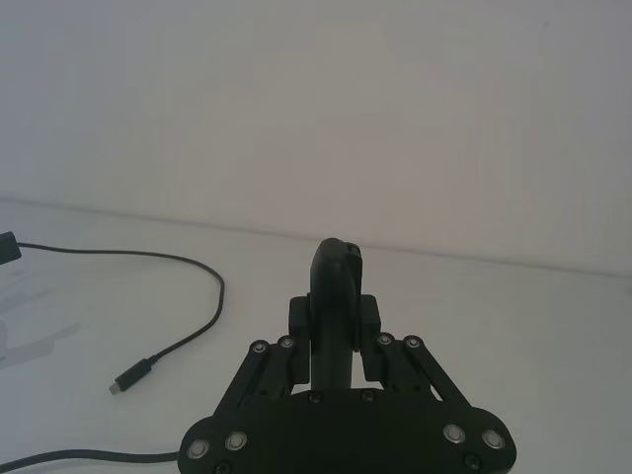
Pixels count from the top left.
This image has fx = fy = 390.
<question>Please tell me the depth of pixel (30, 57) as seen from the camera. Report lengths in inches. Leave out the unit.</question>
<answer>22.6</answer>
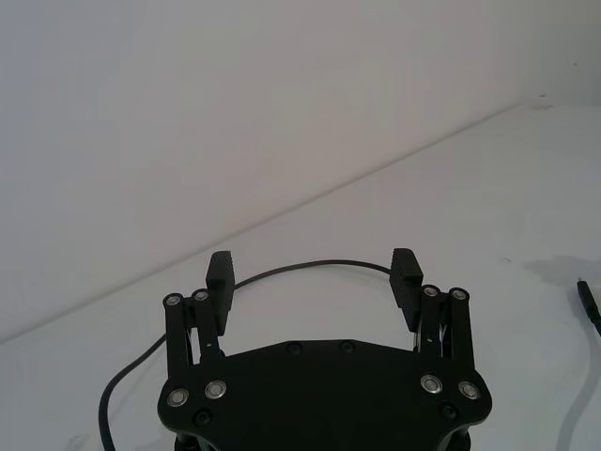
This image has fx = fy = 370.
<question>Please tell me the depth of pixel (157, 48) as seen from the camera. Report lengths in inches. Leave out the unit.</question>
<answer>14.1</answer>
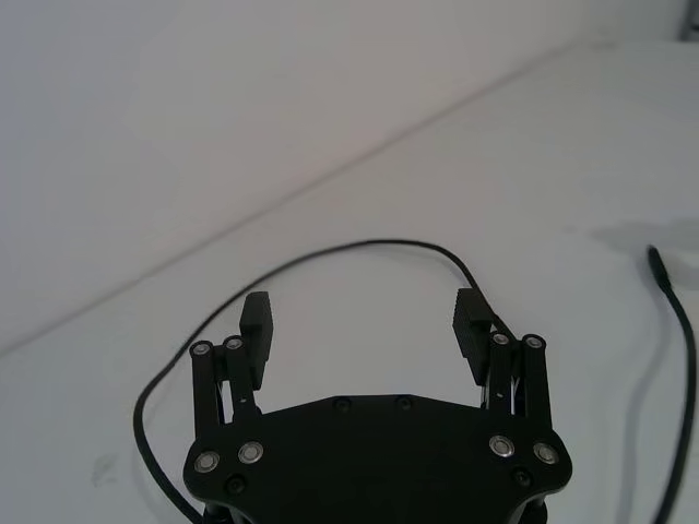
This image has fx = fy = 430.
<question>Please tell me the depth of pixel (64, 329) as seen from the camera. Report lengths in inches. Leave out the unit.</question>
<answer>16.2</answer>
